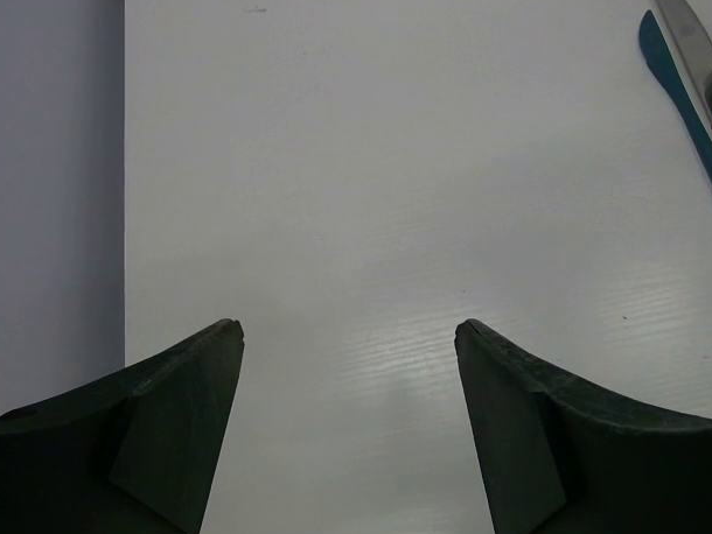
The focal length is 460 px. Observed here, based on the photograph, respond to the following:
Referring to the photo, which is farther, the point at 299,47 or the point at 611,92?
the point at 299,47

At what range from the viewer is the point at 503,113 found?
298mm

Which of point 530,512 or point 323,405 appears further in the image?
point 323,405

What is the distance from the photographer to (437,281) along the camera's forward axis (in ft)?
0.92

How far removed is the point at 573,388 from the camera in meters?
0.09

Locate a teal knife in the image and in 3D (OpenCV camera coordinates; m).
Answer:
(688, 100), at (0.198, -0.099, 0.268)

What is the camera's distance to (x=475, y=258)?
0.28 m

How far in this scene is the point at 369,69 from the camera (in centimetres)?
33.5

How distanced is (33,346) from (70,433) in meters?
0.29

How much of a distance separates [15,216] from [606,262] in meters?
0.38

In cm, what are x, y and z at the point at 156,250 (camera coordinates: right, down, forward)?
(-14.8, -1.3, 34.2)

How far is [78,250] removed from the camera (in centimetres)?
35.3

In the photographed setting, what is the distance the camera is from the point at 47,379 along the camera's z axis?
0.30m

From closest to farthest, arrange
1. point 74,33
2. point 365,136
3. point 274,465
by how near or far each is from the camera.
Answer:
point 274,465 < point 365,136 < point 74,33

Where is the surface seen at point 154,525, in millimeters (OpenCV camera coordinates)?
(-40, 52, 90)

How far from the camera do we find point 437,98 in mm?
314

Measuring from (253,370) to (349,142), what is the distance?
0.553 feet

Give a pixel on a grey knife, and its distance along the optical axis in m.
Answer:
(690, 29), 0.279 m

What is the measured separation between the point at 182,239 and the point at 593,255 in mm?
276
